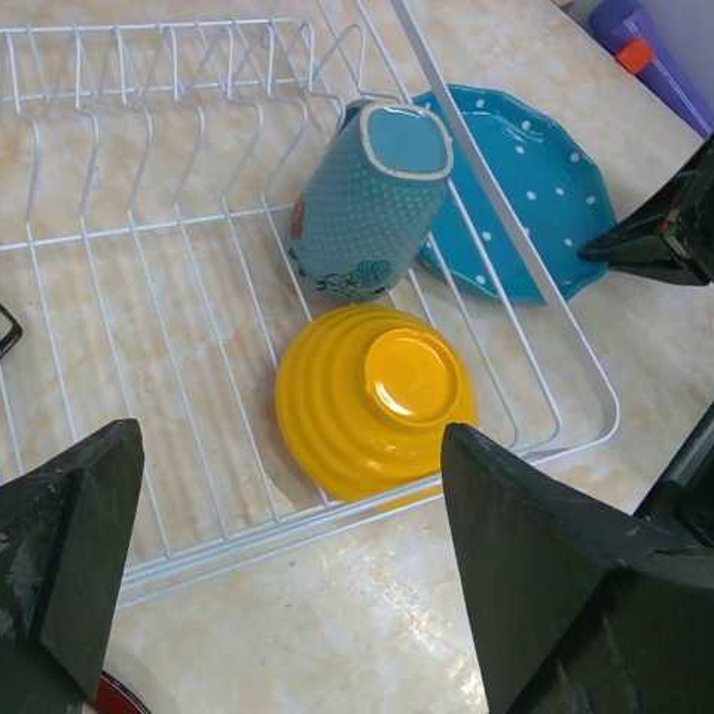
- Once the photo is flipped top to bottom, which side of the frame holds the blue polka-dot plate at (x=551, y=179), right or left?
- Right
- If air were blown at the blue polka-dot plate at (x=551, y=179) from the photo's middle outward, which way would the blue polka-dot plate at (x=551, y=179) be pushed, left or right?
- Right
